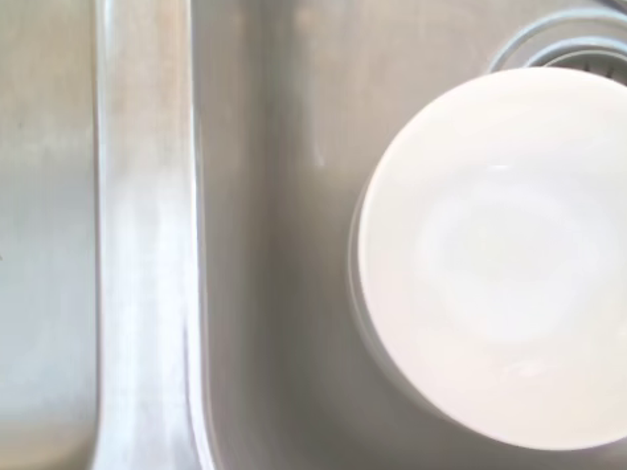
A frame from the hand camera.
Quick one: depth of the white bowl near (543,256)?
~335 millimeters
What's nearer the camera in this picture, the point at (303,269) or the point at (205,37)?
The point at (205,37)
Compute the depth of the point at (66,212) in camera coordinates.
~411 millimeters
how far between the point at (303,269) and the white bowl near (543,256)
~125 millimeters
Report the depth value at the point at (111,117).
~227 millimeters
